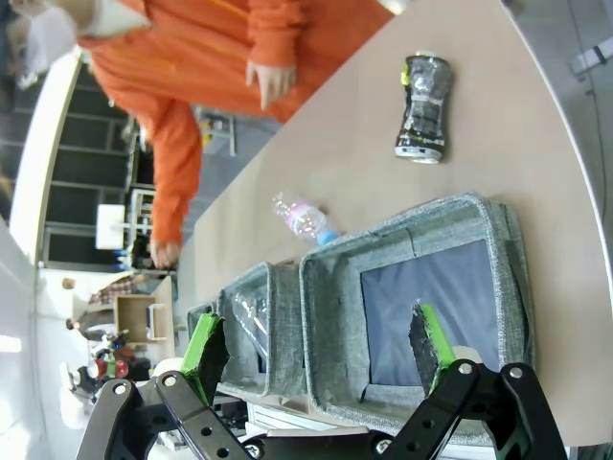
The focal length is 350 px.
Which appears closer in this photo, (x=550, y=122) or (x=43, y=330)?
(x=550, y=122)

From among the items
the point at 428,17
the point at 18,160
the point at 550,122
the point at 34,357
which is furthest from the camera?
the point at 18,160

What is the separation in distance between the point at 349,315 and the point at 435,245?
178 mm

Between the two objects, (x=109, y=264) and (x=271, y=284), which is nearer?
(x=271, y=284)

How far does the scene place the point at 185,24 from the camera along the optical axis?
0.513 meters

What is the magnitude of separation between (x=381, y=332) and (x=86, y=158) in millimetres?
6006

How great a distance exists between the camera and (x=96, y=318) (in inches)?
147.57

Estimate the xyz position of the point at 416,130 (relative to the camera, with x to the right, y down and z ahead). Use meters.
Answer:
(0.125, -0.122, 0.373)

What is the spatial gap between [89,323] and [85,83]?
430.3 centimetres

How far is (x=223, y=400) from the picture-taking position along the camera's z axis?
2.349 metres

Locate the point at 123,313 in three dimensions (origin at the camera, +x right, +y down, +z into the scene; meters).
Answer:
(-1.360, 0.563, 2.292)

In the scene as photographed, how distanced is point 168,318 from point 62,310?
9.910 ft

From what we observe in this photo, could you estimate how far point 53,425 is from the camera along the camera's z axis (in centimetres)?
328.3

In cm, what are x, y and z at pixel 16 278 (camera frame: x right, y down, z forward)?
(-358.0, 50.2, 321.0)

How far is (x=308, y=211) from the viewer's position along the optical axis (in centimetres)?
57.9

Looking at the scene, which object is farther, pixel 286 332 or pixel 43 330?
pixel 43 330

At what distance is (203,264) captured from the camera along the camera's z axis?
1145 millimetres

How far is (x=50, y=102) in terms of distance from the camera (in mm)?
4401

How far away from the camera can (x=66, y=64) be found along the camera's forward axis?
15.292 feet

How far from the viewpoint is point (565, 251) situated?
0.864 feet

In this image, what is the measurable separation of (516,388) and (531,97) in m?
0.330

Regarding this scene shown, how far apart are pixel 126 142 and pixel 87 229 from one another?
171.1 centimetres

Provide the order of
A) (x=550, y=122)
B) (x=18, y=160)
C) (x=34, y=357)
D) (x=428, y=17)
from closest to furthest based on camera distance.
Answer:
(x=550, y=122)
(x=428, y=17)
(x=34, y=357)
(x=18, y=160)
